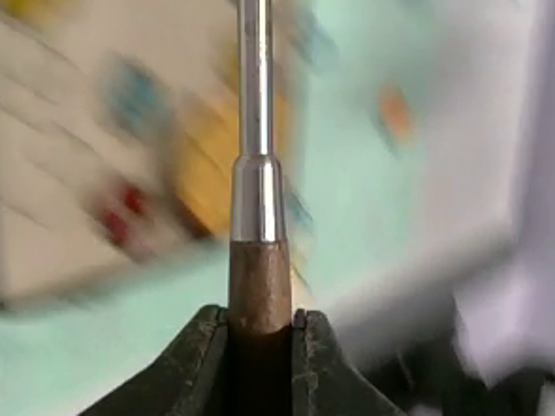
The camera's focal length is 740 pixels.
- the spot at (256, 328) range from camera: 13 centimetres
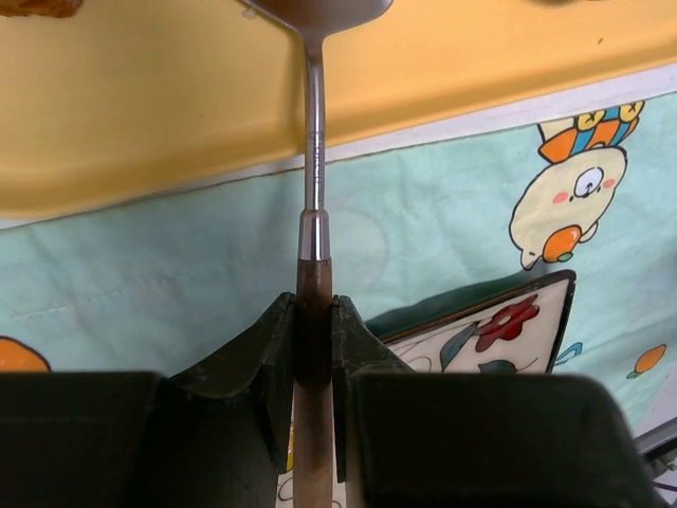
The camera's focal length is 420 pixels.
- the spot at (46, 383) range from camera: 3 centimetres
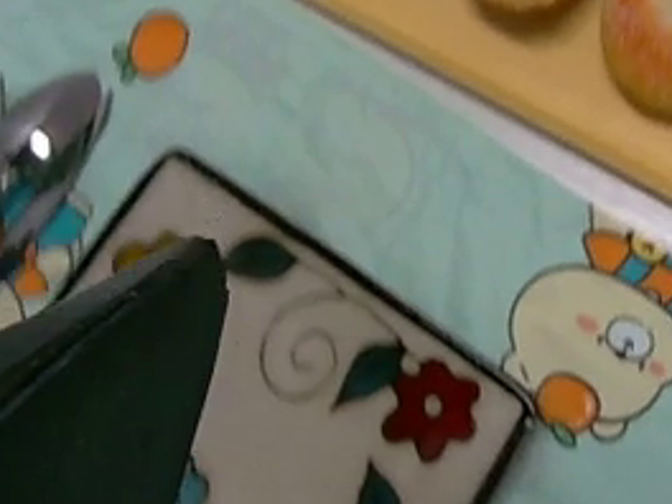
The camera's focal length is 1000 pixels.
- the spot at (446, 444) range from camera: 40 centimetres
